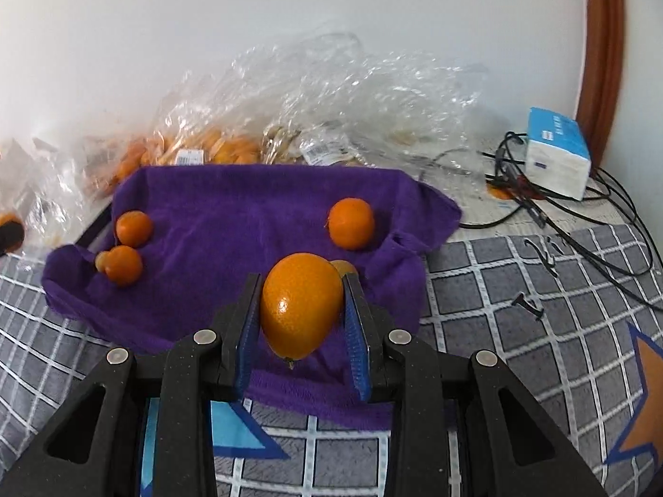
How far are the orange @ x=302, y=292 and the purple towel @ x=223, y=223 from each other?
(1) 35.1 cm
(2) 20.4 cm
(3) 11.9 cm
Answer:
2
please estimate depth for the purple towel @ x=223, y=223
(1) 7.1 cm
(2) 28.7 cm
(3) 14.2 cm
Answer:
2
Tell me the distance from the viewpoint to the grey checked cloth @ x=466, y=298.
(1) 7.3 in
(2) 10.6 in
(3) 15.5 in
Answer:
1
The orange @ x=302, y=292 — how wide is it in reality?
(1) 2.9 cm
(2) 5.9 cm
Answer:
1
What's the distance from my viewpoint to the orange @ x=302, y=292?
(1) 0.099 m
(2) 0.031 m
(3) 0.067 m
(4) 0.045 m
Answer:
1
